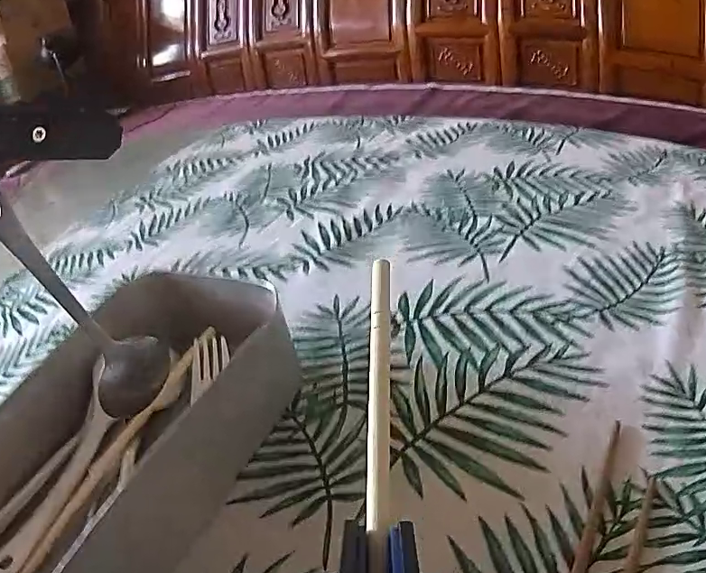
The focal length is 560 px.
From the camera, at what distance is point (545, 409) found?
0.251 m

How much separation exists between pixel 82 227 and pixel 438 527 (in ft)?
1.770

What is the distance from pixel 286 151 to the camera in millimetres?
637

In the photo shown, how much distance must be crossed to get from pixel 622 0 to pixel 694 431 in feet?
3.588

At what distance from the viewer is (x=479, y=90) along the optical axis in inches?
44.48

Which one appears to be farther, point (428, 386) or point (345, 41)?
point (345, 41)

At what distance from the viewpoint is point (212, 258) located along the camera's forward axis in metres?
0.443

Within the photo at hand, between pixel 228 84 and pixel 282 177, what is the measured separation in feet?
3.862

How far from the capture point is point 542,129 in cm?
55.9

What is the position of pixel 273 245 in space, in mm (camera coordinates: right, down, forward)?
(-63, -33, 439)

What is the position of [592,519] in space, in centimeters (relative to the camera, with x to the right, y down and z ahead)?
(9.6, 9.0, 19.3)

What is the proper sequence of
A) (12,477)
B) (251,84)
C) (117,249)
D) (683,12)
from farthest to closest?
(251,84)
(683,12)
(117,249)
(12,477)

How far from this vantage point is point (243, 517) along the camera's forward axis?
0.231 metres

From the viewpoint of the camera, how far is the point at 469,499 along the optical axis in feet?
0.714

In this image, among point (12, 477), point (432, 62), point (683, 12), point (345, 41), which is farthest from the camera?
point (345, 41)

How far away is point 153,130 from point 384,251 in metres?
1.212

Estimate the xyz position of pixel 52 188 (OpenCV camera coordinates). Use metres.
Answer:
(-0.473, -0.178, 0.789)

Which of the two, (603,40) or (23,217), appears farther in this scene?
(603,40)

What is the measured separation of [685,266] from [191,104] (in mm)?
1529

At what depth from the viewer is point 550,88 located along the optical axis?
1126mm

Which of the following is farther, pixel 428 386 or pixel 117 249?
pixel 117 249

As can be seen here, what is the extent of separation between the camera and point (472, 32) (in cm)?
117.4

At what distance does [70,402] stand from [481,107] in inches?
36.78
